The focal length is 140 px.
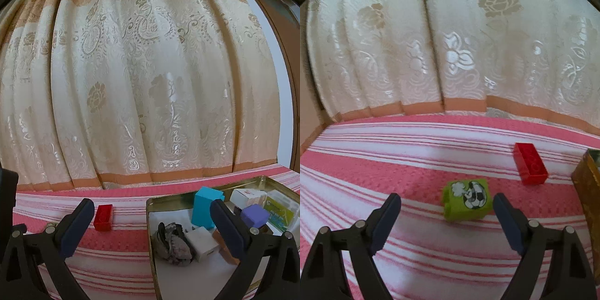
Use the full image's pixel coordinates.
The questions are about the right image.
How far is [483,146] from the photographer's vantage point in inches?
8.70

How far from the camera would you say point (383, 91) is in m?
0.284

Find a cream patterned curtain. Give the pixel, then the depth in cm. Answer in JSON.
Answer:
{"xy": [450, 58], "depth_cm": 21.3}

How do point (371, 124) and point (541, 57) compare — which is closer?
point (541, 57)

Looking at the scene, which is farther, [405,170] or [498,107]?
[498,107]

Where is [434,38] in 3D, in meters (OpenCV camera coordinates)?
(-0.025, -0.196, 0.191)

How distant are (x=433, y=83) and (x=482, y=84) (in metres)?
0.096

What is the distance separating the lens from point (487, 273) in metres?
0.087

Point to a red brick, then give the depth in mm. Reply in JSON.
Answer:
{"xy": [530, 163], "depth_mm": 163}

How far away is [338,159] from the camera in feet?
0.695

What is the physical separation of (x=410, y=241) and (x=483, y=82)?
0.279 m

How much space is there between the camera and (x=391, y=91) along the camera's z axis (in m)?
0.286

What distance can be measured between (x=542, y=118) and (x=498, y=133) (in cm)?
13.9

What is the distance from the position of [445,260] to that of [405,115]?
11.96 inches

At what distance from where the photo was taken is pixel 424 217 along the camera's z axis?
13.6 centimetres

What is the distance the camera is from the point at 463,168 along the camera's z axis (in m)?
0.189

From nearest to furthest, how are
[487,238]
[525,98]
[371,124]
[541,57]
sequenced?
[487,238] < [541,57] < [525,98] < [371,124]

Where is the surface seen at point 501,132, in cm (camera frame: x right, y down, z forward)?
(9.8, -3.5, 25.3)

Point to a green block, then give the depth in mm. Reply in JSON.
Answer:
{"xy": [466, 200], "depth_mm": 112}

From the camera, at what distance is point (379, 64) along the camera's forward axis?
0.785 feet
